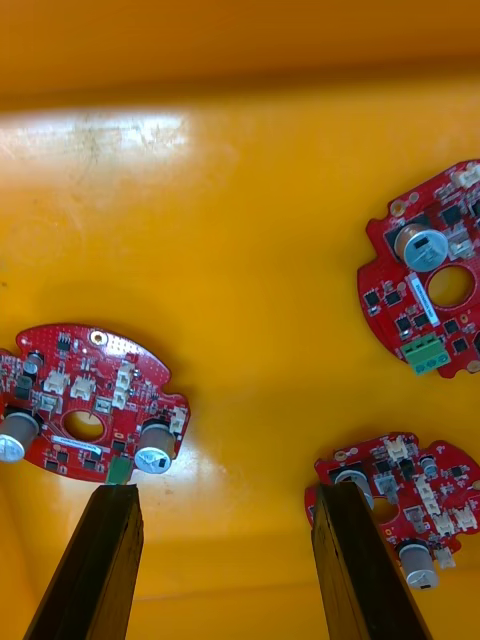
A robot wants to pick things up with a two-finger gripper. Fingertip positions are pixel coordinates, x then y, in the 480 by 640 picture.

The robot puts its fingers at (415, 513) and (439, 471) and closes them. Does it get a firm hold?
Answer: No

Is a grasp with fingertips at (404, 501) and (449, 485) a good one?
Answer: Yes

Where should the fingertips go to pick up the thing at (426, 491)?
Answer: [[398, 501], [457, 483]]

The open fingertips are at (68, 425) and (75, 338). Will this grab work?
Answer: Yes

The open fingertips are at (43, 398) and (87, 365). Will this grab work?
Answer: No

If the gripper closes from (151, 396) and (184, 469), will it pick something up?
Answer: Yes

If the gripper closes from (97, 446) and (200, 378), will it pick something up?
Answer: No

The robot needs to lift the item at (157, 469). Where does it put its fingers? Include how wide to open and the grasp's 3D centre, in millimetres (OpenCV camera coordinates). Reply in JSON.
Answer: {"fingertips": [[128, 385], [187, 483]], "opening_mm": 61, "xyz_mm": [-32, 58, 179]}

